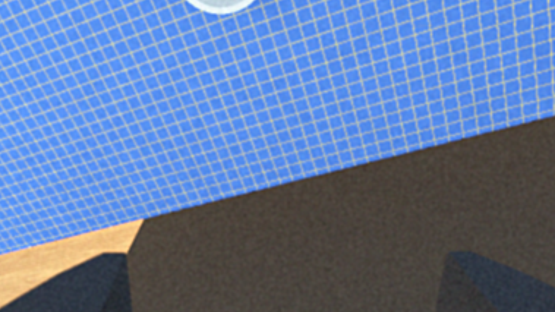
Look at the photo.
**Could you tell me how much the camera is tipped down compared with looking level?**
62°

